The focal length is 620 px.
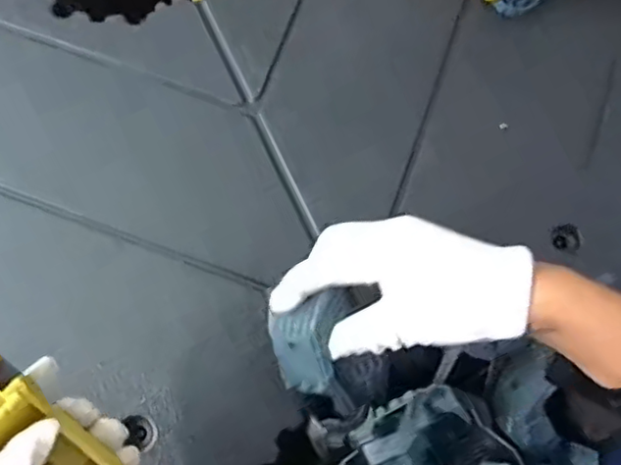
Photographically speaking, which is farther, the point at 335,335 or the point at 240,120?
the point at 240,120

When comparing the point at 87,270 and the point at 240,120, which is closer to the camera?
the point at 87,270

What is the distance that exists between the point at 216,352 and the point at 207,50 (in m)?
0.249

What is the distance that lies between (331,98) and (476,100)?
0.114 m

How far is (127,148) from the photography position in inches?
19.23

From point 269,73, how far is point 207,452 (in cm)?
30.1

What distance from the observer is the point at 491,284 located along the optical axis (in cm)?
35.0

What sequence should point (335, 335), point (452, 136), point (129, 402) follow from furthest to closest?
point (452, 136) > point (129, 402) > point (335, 335)

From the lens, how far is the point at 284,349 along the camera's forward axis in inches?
15.44

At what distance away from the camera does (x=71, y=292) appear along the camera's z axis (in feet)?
1.454

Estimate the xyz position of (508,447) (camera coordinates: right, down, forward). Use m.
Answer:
(0.136, 0.151, 0.435)

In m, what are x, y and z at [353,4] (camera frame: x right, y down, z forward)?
(0.033, -0.187, 0.539)

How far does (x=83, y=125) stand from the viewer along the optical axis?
1.603 ft

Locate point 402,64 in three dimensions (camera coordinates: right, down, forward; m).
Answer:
(0.073, -0.135, 0.530)

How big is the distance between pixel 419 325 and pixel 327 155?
0.192 meters

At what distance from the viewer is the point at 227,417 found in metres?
0.432

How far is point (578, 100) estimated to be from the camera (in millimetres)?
513

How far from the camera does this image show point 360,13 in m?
0.539

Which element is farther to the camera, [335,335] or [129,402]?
[129,402]

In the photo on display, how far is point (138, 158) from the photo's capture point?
487mm

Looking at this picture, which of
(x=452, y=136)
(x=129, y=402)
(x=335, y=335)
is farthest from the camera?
(x=452, y=136)

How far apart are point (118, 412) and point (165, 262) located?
0.369 ft

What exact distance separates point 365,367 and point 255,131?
0.689 ft
